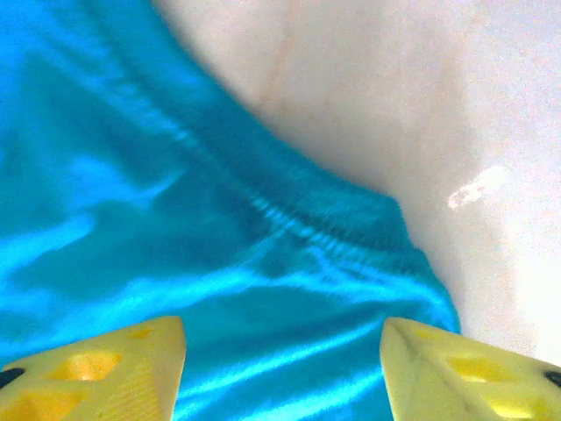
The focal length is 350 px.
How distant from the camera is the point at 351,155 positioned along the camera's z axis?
0.322ft

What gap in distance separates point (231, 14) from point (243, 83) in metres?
0.017

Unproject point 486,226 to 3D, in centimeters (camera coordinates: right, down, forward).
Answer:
(6.3, 0.5, 10.3)

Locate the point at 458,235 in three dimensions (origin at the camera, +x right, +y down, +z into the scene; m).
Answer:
(0.055, 0.008, 0.105)

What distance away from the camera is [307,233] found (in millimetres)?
107

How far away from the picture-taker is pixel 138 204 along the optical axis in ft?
0.363

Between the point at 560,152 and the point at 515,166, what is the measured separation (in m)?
0.011

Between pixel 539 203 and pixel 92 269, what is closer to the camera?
pixel 539 203

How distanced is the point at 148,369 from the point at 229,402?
8.5 cm

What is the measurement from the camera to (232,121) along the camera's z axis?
0.096 meters

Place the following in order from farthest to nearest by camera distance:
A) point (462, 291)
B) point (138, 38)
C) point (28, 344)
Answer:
point (28, 344) > point (462, 291) > point (138, 38)

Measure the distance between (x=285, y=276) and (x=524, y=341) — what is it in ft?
0.292

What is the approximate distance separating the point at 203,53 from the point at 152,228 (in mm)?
58

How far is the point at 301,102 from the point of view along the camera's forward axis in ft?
0.305

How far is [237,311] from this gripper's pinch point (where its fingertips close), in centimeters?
3.6

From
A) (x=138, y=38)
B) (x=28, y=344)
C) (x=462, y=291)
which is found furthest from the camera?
(x=28, y=344)

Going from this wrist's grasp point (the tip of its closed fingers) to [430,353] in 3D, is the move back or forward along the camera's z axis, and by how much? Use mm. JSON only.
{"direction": "back", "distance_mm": 24}

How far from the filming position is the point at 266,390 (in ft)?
0.449

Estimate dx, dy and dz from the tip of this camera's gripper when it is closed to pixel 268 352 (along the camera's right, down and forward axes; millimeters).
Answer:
(-5, 19, 33)

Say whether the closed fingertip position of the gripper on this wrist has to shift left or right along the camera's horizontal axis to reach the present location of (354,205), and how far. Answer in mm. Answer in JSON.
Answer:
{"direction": "right", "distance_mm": 21}

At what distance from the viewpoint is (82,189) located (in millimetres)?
110

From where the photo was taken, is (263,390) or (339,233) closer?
(339,233)

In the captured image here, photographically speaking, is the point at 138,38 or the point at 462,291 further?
the point at 462,291

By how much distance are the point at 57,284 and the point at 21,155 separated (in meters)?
0.049

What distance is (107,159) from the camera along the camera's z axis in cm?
10.4

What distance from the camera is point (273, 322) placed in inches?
4.93

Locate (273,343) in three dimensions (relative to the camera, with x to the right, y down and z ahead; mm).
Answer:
(-2, 49, 126)
